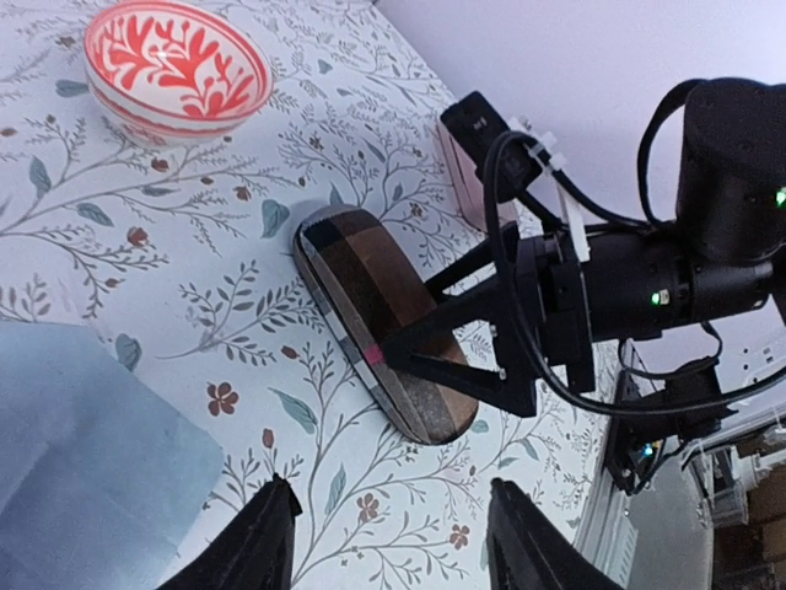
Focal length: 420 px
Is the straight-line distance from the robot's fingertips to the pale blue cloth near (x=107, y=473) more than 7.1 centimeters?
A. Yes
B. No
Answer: A. Yes
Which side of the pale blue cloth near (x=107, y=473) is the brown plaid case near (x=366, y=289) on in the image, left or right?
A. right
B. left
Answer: A. right
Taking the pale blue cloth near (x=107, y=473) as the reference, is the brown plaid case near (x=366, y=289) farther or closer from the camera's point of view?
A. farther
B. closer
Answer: A. farther
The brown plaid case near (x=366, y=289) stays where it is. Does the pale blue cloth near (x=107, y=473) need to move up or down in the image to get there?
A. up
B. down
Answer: A. up
